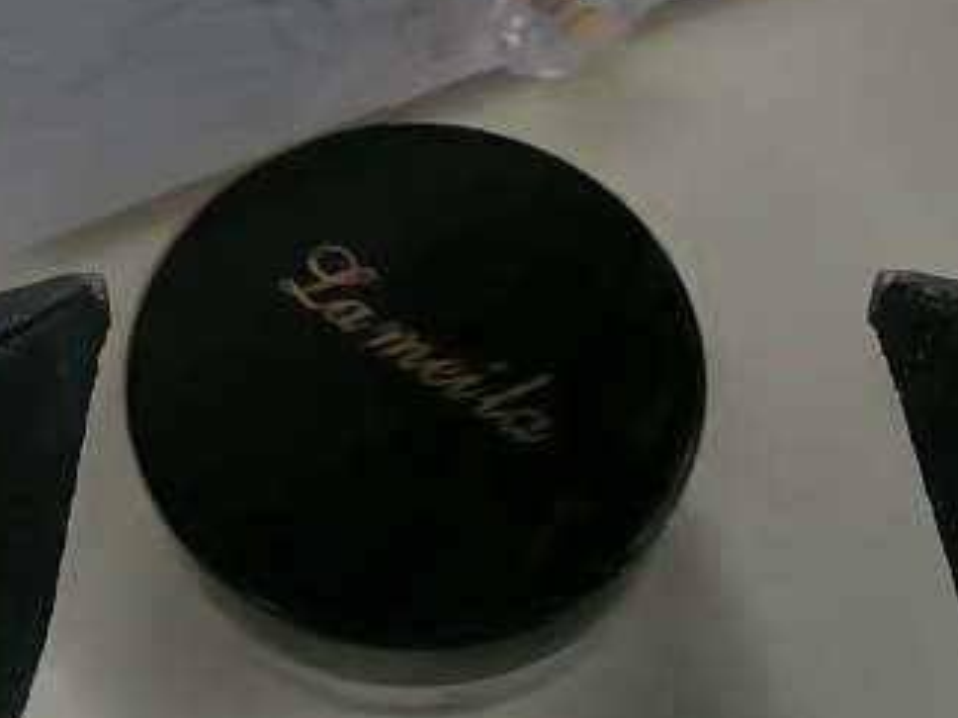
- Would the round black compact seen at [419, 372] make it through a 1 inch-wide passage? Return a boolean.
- false
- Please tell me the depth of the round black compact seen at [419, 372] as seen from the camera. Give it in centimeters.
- about 10.3 centimeters
